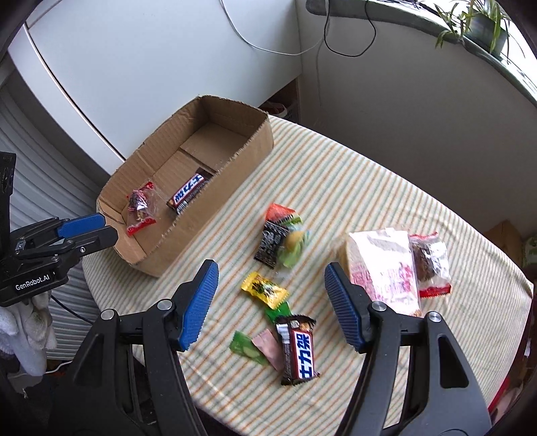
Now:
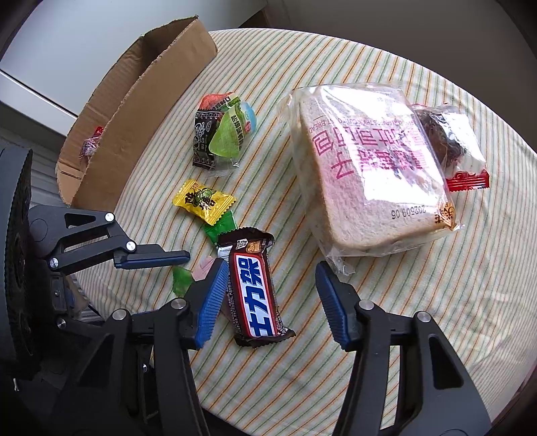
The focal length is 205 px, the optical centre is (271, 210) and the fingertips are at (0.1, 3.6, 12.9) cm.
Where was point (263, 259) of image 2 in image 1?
[311, 335]
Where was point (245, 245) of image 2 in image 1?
[298, 325]
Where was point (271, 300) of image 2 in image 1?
[312, 356]
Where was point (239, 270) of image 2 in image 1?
[297, 341]
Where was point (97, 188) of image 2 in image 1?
[161, 256]
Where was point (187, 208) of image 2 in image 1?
[251, 293]
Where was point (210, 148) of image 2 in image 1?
[279, 258]
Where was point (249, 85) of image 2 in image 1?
[302, 200]
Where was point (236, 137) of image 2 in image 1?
[297, 252]
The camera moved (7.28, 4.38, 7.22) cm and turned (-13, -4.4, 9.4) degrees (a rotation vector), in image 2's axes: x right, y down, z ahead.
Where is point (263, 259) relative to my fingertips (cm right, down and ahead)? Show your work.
In image 1: (311, 335)
Lens distortion: too large to triangulate
Depth by eye ≈ 11.9 cm
Right of the camera = (x - centre x) * depth / focal length = (263 - 271) * 11.9 / 205 = -0.5 cm
Down from the camera = (y - centre y) * depth / focal length = (259 - 210) * 11.9 / 205 = 2.8 cm
Offset = (right, down, depth) - fingertips = (-0.5, 2.8, 11.9) - (0.1, 3.6, 12.9) = (-0.6, -0.8, -1.0) cm
Between the fingers? yes
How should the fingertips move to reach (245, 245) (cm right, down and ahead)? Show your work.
In image 1: (298, 325)
Lens distortion: too large to triangulate
Depth by eye ≈ 12.4 cm
Right of the camera = (x - centre x) * depth / focal length = (245 - 271) * 12.4 / 205 = -1.6 cm
Down from the camera = (y - centre y) * depth / focal length = (245 - 210) * 12.4 / 205 = 2.1 cm
Offset = (right, down, depth) - fingertips = (-1.6, 2.1, 12.4) - (0.1, 3.6, 12.9) = (-1.7, -1.5, -0.5) cm
Between the fingers? maybe
